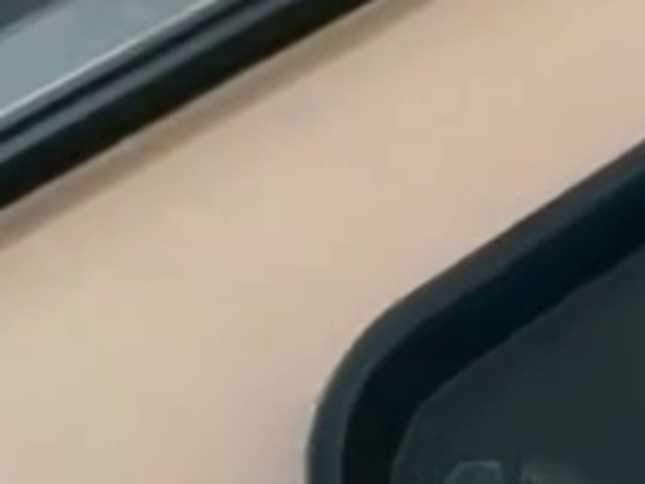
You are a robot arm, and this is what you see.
depth from camera for the surface at 265,148
[1] 0.653 m
[2] 0.368 m
Answer: [2] 0.368 m
depth from camera for the surface at 466,121
[1] 0.049 m
[2] 0.096 m
[3] 0.187 m
[4] 0.365 m
Answer: [4] 0.365 m
depth from camera for the surface at 382,438
[1] 0.086 m
[2] 0.159 m
[3] 0.296 m
Answer: [3] 0.296 m
depth from camera for the surface at 416,362
[1] 0.302 m
[2] 0.502 m
Answer: [1] 0.302 m
depth from camera for the surface at 489,145
[1] 1.546 m
[2] 0.745 m
[3] 0.359 m
[4] 3.211 m
Answer: [3] 0.359 m
depth from camera for the surface at 45,28
[1] 0.862 m
[2] 1.730 m
[3] 1.221 m
Answer: [2] 1.730 m
